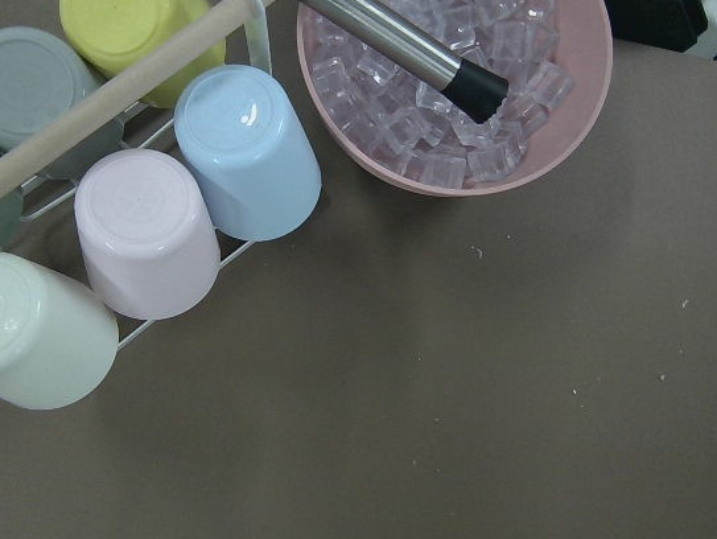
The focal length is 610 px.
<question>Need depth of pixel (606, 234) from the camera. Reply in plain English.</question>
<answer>The depth is 47.6 centimetres.</answer>
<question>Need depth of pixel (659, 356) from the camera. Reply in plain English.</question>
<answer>The depth is 47.0 centimetres.</answer>
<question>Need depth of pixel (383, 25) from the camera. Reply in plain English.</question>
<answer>The depth is 35.8 centimetres.</answer>
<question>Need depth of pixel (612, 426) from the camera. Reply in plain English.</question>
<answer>The depth is 45.9 centimetres.</answer>
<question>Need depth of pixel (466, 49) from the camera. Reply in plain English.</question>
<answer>The depth is 41.6 centimetres.</answer>
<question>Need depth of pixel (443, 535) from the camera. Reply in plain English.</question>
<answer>The depth is 43.4 centimetres.</answer>
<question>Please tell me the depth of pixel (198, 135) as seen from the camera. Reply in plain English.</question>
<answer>It's roughly 28.8 centimetres from the lens.</answer>
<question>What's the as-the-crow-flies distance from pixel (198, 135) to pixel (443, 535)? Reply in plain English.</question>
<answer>Around 32.0 centimetres, point to point.</answer>
